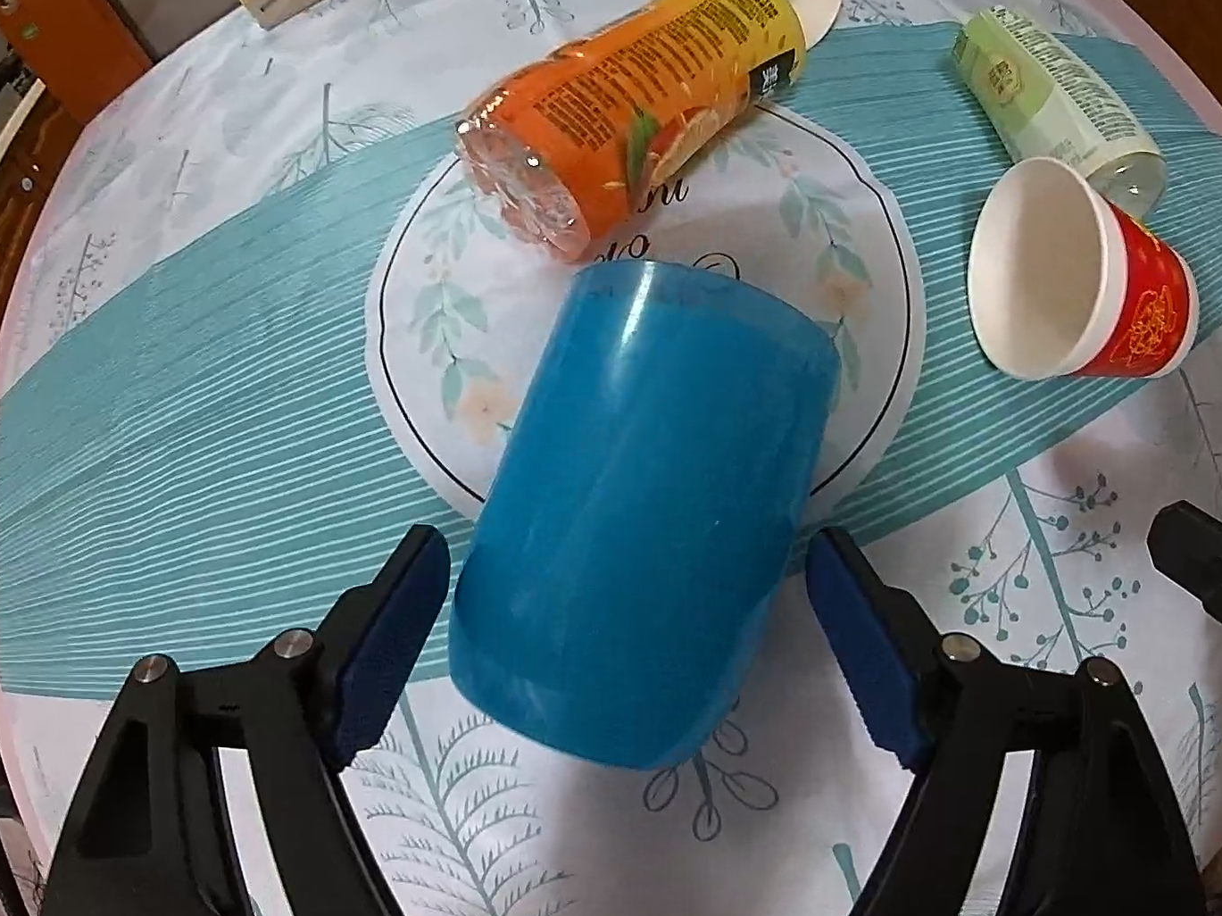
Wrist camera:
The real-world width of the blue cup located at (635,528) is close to 6.5 centimetres.
